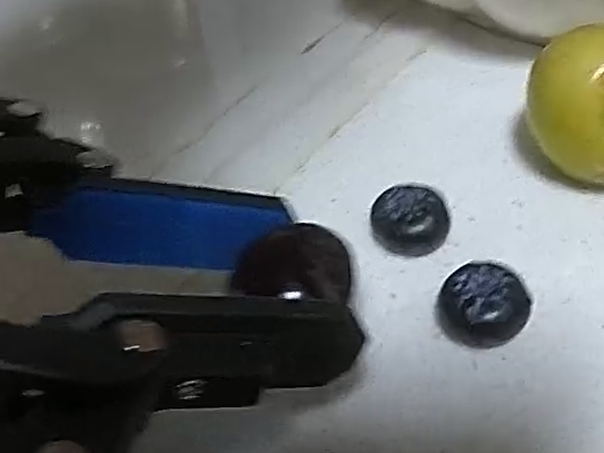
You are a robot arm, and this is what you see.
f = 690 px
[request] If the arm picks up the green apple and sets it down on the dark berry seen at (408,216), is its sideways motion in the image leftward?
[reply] Yes.
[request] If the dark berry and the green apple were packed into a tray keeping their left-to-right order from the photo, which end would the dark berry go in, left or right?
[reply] Left.
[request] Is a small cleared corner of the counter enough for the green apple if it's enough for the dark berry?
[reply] No.
